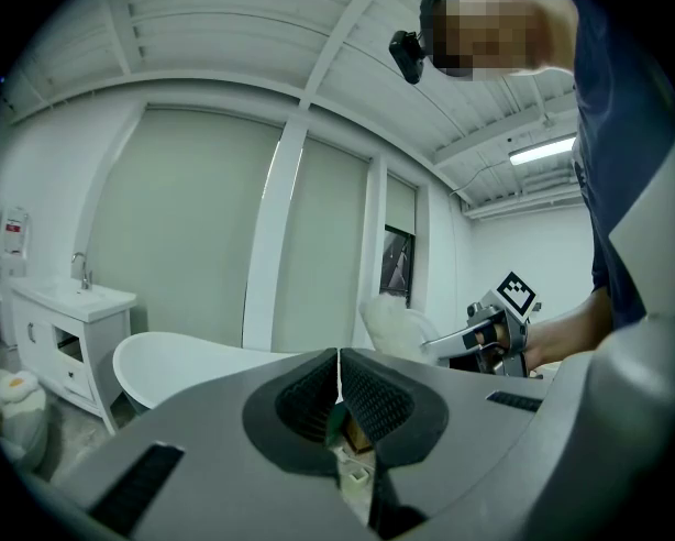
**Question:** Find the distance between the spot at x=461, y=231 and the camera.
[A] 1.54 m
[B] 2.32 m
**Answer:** [B]

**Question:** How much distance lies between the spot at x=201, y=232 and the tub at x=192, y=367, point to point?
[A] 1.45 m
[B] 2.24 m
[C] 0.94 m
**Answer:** [C]

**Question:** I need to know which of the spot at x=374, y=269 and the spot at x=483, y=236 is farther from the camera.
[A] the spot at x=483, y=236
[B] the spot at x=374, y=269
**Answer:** [A]

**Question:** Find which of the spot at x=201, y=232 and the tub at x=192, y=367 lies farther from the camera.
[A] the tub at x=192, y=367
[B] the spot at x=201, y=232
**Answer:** [B]

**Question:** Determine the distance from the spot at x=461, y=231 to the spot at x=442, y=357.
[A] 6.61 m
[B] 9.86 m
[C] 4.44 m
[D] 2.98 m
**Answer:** [D]

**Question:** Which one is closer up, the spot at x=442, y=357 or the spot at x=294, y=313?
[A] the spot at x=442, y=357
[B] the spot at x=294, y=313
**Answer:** [A]

